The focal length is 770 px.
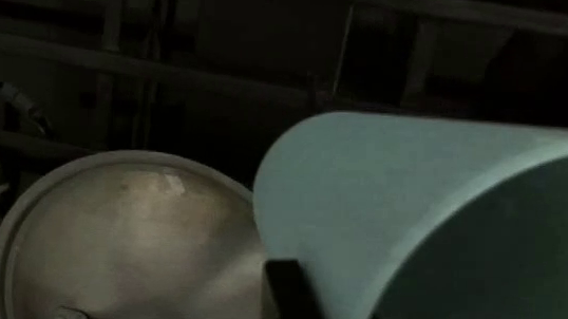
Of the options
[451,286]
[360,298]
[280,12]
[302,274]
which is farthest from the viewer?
[280,12]

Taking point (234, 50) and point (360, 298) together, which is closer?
point (360, 298)

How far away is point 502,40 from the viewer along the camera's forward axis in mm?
388

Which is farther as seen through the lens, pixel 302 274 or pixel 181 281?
pixel 181 281

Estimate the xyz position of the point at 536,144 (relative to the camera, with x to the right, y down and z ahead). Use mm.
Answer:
(44, -2, 145)

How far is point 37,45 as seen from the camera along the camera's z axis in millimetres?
393

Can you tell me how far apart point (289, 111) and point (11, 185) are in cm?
17.5

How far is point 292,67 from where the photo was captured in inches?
15.83

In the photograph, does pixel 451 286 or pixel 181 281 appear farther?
pixel 181 281

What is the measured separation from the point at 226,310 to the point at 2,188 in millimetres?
158

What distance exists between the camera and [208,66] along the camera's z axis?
40.8 centimetres

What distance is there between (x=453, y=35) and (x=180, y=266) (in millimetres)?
176

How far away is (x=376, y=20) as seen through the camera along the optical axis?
38.9 cm

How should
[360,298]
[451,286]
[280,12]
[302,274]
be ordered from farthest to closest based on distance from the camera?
[280,12] > [451,286] > [302,274] > [360,298]

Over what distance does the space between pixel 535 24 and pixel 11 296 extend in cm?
30.4

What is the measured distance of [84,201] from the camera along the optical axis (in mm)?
407

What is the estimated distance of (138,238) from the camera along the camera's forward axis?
1.331ft

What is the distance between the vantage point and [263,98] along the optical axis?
15.17 inches

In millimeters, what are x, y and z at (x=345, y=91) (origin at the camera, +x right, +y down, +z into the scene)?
(30, -34, 403)

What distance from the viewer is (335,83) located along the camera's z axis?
0.402 meters

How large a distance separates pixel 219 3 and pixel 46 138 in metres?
0.122

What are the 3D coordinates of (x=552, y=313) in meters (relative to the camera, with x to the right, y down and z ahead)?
(0.066, 0.039, 0.204)

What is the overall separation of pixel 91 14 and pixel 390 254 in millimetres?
326
